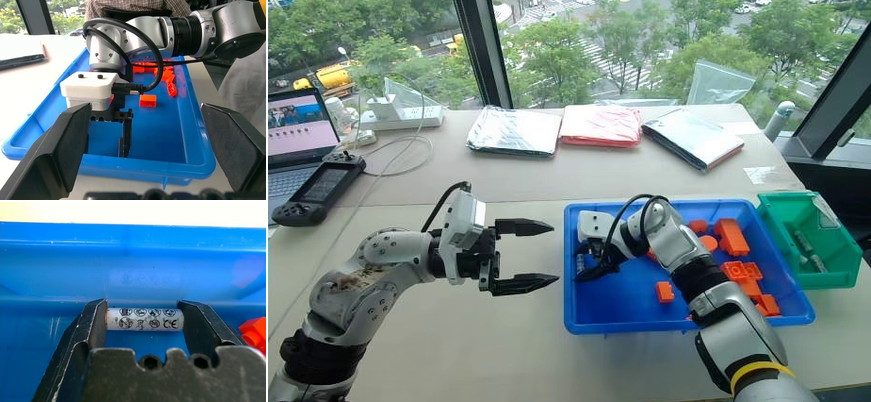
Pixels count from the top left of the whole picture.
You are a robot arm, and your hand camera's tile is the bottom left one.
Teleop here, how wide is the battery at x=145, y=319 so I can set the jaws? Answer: Approx. 1.3 centimeters
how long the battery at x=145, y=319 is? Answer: Approx. 4.4 centimeters
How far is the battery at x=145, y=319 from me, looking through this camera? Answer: Approx. 9.4 centimeters
